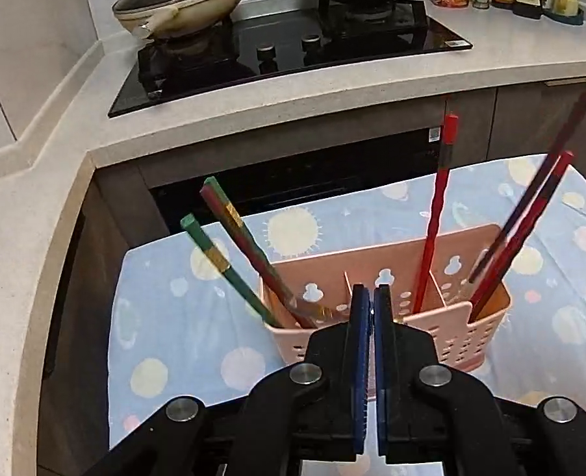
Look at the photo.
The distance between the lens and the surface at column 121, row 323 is 44.7cm.
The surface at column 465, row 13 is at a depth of 88.3cm.
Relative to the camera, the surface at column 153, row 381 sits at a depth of 39.0cm.
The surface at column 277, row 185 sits 77.0cm from the camera.
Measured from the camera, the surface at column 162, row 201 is 76.3cm away.
